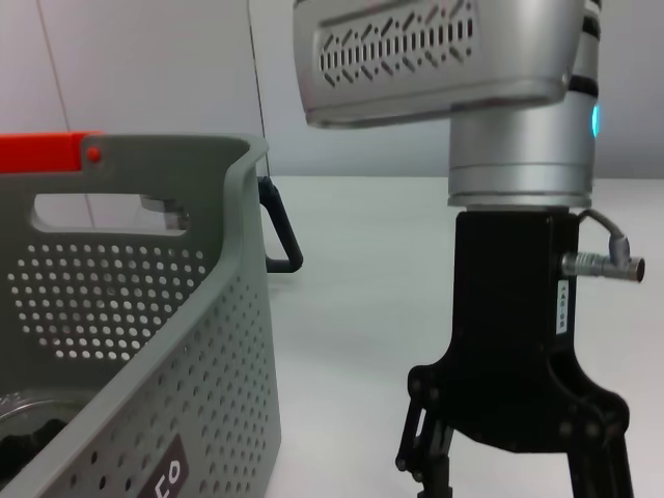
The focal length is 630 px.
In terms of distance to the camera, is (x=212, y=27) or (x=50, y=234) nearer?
(x=50, y=234)

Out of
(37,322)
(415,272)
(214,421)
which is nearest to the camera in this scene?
(214,421)

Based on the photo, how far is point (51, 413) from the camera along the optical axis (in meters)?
0.43

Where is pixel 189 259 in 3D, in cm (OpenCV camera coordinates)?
(-8.5, 0.4, 39.5)

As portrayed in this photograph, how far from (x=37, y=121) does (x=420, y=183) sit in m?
0.48

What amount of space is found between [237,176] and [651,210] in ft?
1.90

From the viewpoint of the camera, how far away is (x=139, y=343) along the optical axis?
0.43 m

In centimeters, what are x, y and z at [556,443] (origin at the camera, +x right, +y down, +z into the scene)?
(8.2, 6.8, 22.7)

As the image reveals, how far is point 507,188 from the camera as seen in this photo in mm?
228

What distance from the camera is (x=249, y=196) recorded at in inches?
11.89

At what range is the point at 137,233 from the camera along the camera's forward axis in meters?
0.40

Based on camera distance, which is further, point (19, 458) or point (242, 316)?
point (19, 458)

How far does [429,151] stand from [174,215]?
1.519ft

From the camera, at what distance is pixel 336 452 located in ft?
1.28

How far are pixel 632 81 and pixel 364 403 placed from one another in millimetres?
608

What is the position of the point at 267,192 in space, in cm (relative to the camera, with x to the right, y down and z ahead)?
(-5.0, -5.3, 54.8)

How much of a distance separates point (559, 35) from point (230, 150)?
196mm

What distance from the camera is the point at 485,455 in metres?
0.38

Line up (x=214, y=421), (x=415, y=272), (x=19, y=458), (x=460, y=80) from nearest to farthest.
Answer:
(x=460, y=80)
(x=214, y=421)
(x=19, y=458)
(x=415, y=272)

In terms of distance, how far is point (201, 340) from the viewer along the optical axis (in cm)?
26.2

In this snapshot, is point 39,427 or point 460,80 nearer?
point 460,80

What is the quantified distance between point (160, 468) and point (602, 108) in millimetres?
774

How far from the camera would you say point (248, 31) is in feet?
2.87
